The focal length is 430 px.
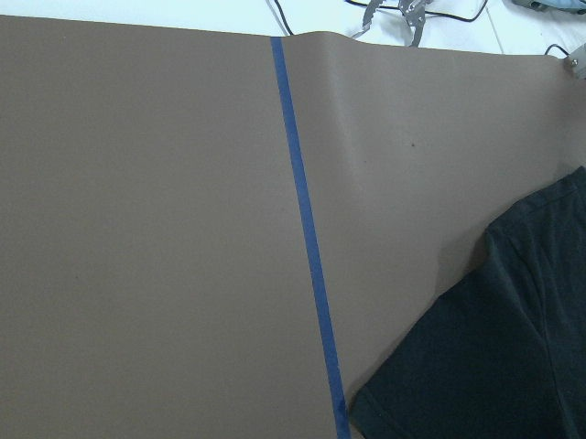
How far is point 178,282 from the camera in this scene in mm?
305

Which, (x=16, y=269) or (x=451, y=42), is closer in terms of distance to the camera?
(x=16, y=269)

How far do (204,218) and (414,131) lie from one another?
8.75 inches

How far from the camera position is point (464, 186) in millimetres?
411

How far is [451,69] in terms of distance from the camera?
0.457 metres

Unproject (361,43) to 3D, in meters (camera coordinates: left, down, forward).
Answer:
(-0.068, -0.181, 0.431)

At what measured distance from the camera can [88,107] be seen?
0.328 metres

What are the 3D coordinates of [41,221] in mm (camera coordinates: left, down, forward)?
(173, 0, 292)

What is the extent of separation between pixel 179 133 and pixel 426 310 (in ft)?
0.818

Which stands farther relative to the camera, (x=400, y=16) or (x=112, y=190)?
(x=400, y=16)

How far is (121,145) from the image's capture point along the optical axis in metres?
0.326

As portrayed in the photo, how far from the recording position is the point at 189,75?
1.190 ft

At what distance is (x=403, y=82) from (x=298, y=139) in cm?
13.9

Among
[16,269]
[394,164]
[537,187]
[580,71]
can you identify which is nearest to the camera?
[16,269]

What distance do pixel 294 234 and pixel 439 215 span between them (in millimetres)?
142

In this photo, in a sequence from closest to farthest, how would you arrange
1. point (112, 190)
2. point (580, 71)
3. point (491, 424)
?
point (112, 190) < point (491, 424) < point (580, 71)

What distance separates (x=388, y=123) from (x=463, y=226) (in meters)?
0.120

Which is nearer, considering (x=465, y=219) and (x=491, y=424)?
(x=491, y=424)

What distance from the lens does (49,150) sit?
309 mm

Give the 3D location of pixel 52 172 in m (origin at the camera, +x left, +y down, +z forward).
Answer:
(0.173, -0.036, 0.305)

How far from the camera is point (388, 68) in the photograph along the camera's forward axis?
43.1cm

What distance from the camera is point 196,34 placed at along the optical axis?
0.379 metres

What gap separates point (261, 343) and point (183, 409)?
2.62 inches
